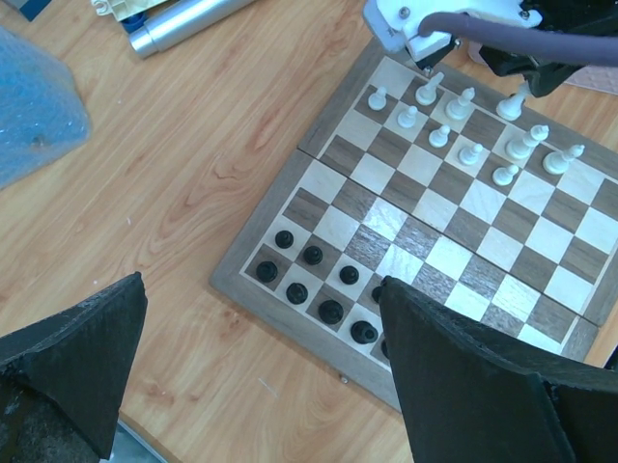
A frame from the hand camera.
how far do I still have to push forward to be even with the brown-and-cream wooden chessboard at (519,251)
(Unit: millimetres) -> 128 millimetres
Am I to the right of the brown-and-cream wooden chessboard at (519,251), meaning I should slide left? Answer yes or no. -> no
